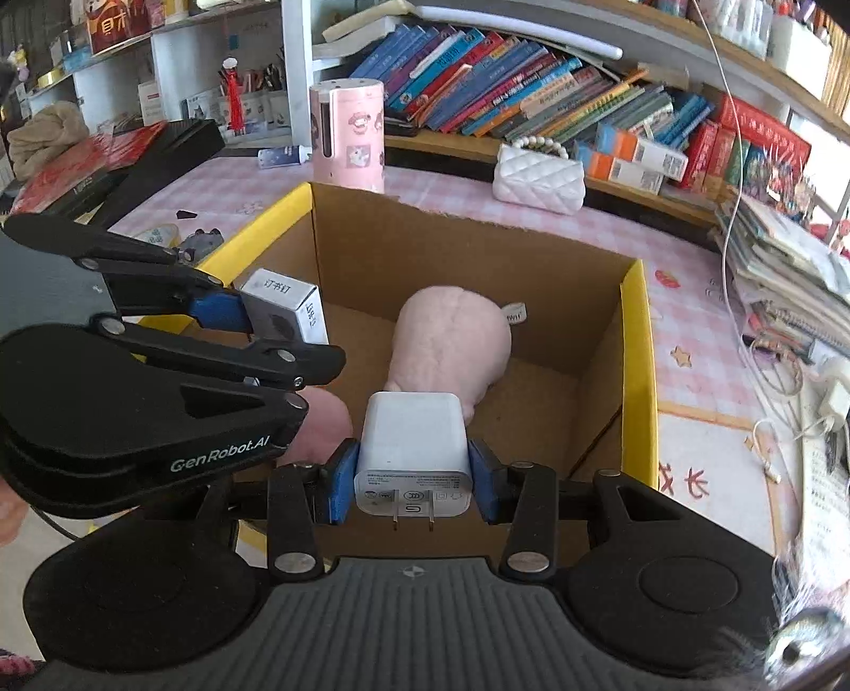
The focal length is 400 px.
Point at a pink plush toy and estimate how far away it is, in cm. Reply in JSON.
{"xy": [452, 334], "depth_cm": 23.1}
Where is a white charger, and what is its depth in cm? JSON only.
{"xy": [414, 456], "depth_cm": 12.6}
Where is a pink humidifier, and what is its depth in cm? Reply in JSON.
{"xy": [346, 109], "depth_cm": 34.9}
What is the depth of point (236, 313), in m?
0.157
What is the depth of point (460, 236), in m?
0.259
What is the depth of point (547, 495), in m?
0.077
